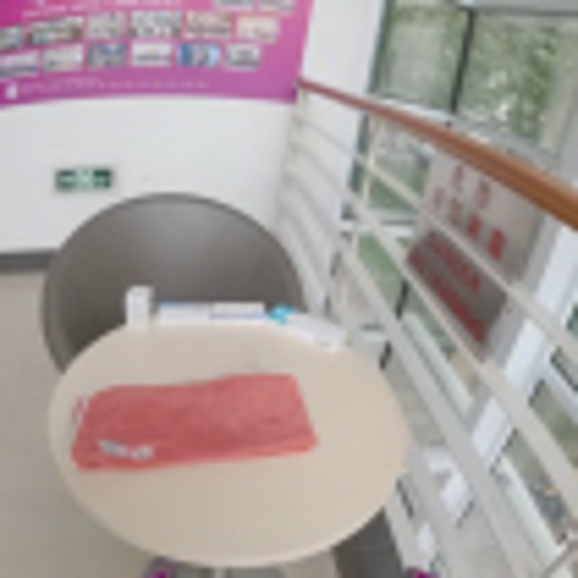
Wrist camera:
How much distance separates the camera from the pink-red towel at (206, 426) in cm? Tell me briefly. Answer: Around 68 cm.
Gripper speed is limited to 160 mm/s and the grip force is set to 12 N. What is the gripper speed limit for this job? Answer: 160 mm/s
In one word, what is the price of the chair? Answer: Unknown
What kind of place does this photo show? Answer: It shows an indoor spot with a table and chair beside a railing and large windows.
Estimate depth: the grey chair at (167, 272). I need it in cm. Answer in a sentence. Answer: It's 155 cm away.
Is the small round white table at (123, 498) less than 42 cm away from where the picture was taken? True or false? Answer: False
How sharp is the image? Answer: The image is blurry, so fine details and small text are hard to make out.
